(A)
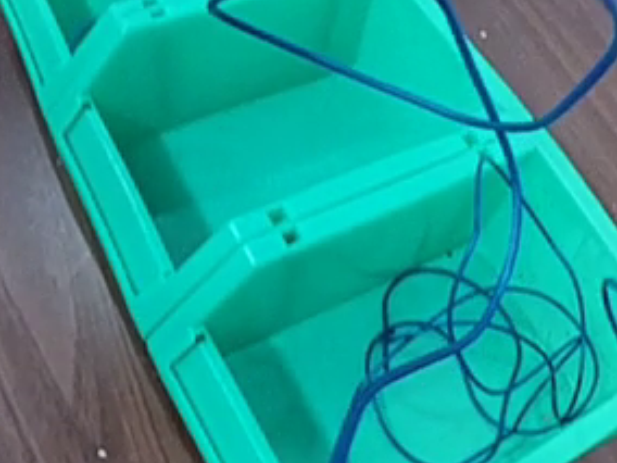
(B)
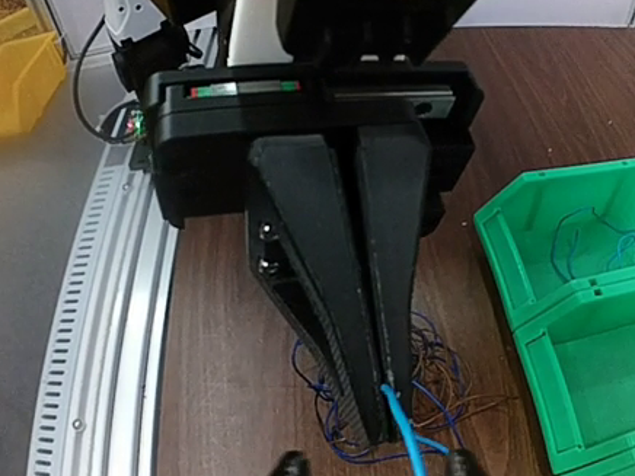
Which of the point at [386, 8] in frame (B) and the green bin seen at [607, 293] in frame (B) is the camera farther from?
green bin seen at [607, 293] in frame (B)

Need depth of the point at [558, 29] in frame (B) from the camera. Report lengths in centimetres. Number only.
65.4

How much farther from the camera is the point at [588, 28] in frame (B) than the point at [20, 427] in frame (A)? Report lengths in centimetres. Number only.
36.8

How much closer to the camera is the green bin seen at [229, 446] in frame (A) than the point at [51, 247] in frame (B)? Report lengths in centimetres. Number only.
25.4

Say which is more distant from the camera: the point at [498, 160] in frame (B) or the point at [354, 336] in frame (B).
point at [498, 160] in frame (B)

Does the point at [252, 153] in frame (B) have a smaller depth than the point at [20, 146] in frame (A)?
yes

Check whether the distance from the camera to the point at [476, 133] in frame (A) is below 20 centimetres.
no

